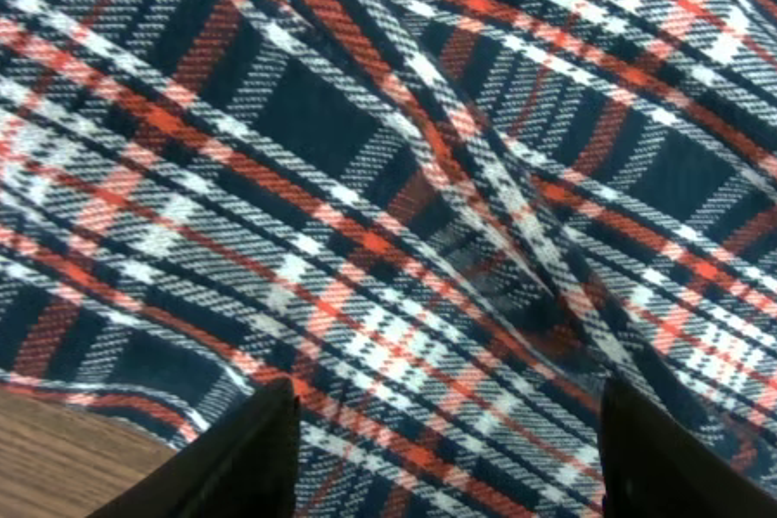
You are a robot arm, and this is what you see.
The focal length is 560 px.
**how much to move the arm left or right and up or down so it lines up with the plaid cloth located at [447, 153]
(Unit: cm) Use a full sentence.**
The in-plane displacement between the gripper axis and the plaid cloth amounts to 0.1 cm left and 2.8 cm up.

**Approach-axis distance from fingertips to the plaid cloth, please. (Unit: cm) Use a full sentence.**
Depth-wise, along the approach, the plaid cloth lies in front of the fingers by 4.6 cm.

